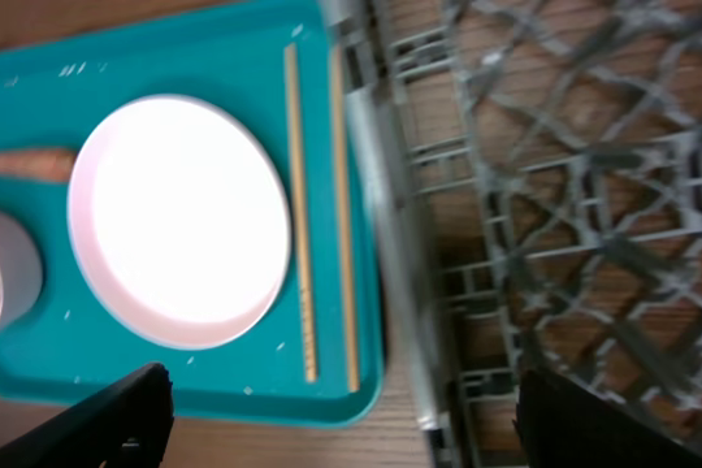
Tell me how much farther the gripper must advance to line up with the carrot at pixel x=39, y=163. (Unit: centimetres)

24.2

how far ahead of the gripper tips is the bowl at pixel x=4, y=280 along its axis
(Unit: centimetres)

20.9

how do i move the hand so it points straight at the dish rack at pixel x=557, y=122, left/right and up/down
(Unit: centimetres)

right by 12.4, then up by 2.7

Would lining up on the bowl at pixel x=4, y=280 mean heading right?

No

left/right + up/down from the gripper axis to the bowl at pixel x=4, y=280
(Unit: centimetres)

left by 26.7, then down by 9.9

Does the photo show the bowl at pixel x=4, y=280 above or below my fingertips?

Above

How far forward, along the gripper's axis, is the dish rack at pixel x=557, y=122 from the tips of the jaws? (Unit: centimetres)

18.1

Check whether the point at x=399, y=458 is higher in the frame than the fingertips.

No

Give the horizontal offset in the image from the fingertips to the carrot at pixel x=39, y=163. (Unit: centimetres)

left by 23.6

